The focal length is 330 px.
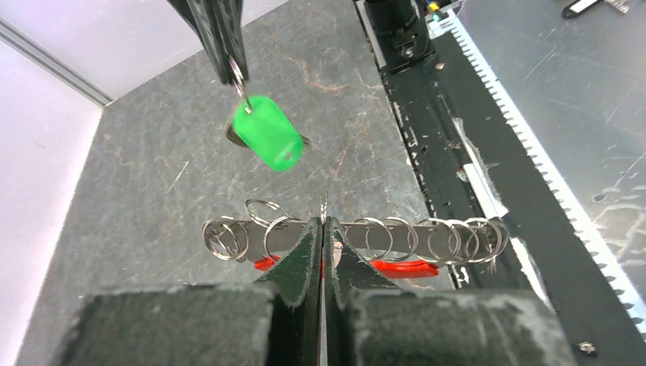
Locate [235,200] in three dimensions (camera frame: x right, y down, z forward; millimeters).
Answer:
(-141, 24, 500)

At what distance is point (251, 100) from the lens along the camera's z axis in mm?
139

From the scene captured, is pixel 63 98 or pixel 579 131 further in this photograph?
pixel 63 98

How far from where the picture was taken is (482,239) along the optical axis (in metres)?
0.154

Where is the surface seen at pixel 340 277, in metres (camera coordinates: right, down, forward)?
(0.003, 0.024, 0.084)

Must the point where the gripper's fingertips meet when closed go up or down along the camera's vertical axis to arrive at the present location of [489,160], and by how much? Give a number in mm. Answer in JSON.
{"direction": "up", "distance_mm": 45}

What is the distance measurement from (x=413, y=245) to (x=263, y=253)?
0.234ft

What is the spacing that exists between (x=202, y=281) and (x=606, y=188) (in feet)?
1.560

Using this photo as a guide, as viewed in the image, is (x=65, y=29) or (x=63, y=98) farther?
(x=63, y=98)

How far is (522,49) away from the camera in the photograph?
1.345 feet

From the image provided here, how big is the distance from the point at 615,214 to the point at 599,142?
76mm

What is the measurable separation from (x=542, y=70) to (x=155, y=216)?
1.997ft

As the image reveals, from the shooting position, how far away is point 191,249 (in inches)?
19.31

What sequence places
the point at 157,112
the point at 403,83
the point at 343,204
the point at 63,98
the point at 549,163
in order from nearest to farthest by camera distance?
the point at 549,163 < the point at 343,204 < the point at 403,83 < the point at 157,112 < the point at 63,98

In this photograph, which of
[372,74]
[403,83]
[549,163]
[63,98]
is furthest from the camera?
[63,98]

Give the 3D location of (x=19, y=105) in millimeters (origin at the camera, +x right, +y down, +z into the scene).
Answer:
(-676, -172, 715)

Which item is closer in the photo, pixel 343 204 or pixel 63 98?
pixel 343 204

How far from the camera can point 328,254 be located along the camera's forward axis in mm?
103

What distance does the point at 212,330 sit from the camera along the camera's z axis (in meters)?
0.031

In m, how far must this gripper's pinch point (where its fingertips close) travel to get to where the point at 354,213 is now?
0.256

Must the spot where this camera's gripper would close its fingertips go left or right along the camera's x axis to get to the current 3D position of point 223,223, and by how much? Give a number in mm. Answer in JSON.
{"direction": "left", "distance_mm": 47}

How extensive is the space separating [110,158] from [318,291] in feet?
2.689

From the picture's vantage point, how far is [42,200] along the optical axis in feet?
2.268

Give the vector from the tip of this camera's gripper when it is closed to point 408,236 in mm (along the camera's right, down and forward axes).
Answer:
(39, 6, 2)

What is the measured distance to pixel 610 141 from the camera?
31.7cm

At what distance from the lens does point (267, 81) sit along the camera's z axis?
61.1cm

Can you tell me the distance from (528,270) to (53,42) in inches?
40.86
